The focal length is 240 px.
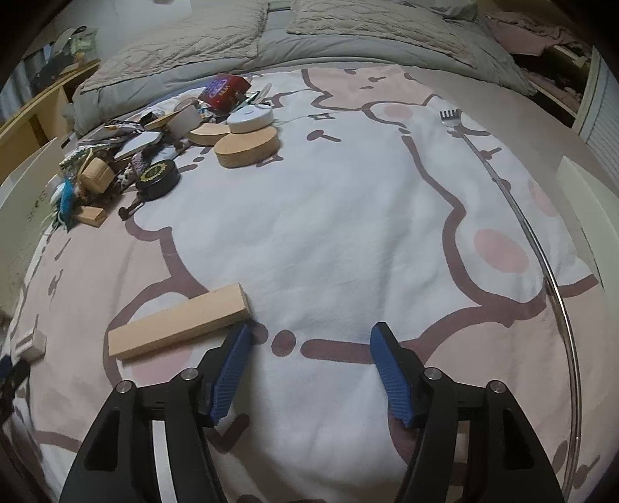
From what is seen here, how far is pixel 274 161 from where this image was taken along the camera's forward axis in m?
0.198

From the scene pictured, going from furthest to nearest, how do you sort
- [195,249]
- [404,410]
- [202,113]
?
1. [202,113]
2. [195,249]
3. [404,410]

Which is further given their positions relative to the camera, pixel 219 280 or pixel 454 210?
pixel 454 210

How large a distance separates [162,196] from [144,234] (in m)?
0.049

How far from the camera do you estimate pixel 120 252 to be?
5.99 inches

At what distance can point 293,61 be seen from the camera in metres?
0.540

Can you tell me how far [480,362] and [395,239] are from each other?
0.090 metres

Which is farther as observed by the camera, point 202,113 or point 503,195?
point 202,113

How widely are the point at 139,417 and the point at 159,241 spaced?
138 mm

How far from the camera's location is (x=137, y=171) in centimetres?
20.9

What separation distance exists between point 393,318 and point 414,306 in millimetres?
14

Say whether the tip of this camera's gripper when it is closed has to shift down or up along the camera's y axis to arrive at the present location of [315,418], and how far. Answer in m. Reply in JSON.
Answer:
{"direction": "down", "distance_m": 0.033}

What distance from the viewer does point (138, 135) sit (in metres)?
0.225

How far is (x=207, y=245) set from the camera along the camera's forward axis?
0.495ft

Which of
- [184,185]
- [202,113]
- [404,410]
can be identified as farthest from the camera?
[202,113]

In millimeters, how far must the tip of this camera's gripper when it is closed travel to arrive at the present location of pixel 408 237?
84

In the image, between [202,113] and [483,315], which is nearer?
[483,315]

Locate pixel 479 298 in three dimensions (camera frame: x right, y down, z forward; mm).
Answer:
(98, 19, 114)

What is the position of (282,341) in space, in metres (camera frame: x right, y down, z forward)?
(-0.015, 0.038, 0.115)

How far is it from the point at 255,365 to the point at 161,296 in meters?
0.078

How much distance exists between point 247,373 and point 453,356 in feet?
0.343

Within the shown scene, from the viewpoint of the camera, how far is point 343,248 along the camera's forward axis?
14.2 cm

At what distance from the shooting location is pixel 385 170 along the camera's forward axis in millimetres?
182

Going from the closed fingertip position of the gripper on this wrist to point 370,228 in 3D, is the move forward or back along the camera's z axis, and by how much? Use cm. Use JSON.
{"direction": "forward", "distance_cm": 2.0}

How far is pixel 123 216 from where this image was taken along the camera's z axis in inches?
6.83

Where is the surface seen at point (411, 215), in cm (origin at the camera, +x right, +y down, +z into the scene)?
(7.0, -3.6, 15.5)

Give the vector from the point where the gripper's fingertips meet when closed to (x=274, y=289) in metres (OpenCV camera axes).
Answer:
(-0.022, -0.024, 0.002)
